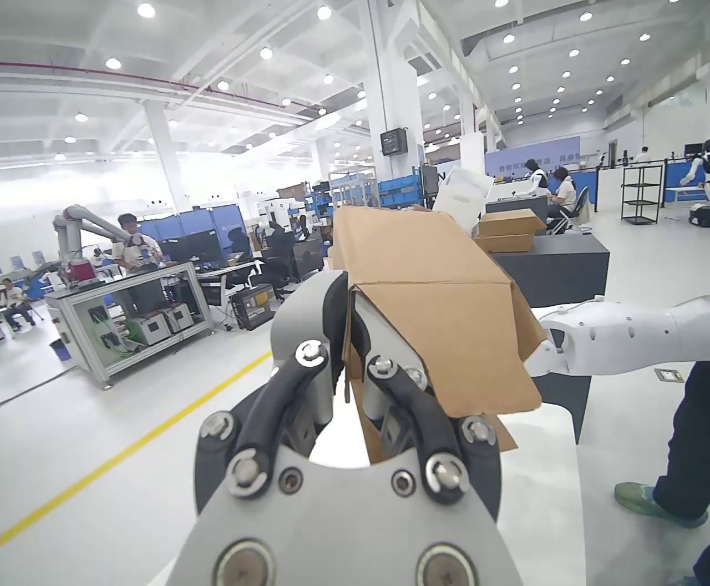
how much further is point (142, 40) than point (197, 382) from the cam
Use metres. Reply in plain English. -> Depth difference is 1.53 m.
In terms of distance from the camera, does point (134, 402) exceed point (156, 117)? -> Nope
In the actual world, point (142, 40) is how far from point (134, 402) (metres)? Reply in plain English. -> The distance is about 5.41 m.
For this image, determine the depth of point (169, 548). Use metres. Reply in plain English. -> Around 1.02 m.
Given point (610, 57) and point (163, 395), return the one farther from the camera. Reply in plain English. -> Point (610, 57) is further away.
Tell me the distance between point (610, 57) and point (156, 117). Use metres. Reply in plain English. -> 9.72 m or so.
